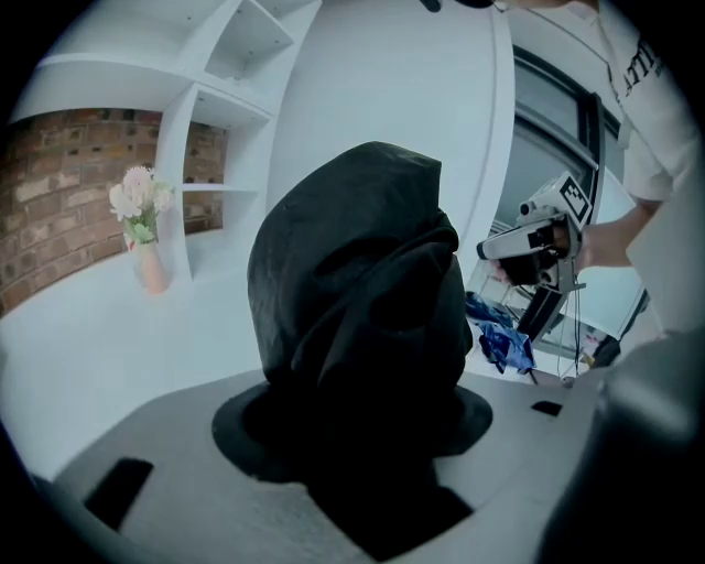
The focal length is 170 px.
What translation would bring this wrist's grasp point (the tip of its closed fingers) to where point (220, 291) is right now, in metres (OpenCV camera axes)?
(-0.347, -0.027, 0.254)

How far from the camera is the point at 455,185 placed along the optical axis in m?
0.580

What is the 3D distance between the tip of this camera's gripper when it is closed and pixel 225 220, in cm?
76.0

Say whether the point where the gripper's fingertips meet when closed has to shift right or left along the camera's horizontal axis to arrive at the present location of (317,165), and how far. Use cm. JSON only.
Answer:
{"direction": "left", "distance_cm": 17.8}

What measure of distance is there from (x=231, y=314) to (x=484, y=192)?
970 millimetres

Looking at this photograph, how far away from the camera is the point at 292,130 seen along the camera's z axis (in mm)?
666

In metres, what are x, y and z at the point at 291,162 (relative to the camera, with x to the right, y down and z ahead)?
(-0.321, -0.624, 0.737)

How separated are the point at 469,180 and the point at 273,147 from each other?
3.274 ft

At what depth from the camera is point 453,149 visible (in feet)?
1.721

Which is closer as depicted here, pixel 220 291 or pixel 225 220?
pixel 220 291

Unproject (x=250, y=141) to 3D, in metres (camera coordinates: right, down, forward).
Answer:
(-0.348, -0.477, 0.414)

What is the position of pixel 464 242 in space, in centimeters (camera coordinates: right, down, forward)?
(48.7, -16.7, 63.8)

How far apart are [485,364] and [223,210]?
1.522m

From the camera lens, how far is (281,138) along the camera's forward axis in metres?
0.695

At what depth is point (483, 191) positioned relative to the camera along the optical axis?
21.12 inches

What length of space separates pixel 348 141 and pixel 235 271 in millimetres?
725

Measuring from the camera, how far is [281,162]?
74.9 cm

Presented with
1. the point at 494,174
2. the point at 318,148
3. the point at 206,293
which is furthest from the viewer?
the point at 318,148

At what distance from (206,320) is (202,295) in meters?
0.071

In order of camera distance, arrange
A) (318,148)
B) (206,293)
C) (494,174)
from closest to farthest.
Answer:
(206,293)
(494,174)
(318,148)

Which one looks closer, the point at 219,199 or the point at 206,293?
the point at 206,293

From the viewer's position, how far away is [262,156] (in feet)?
1.405

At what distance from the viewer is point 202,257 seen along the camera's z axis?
0.453 meters

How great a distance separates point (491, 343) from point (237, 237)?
144.7 cm

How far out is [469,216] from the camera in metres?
0.602

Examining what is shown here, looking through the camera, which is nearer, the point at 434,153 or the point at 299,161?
the point at 434,153
